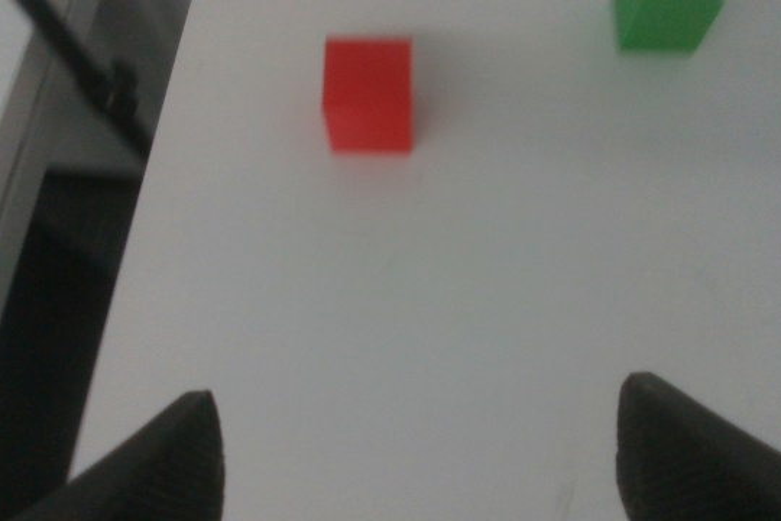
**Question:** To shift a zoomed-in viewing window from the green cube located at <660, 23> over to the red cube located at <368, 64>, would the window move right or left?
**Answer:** left

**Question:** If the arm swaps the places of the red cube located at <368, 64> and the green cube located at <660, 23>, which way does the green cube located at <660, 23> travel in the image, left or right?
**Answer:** left

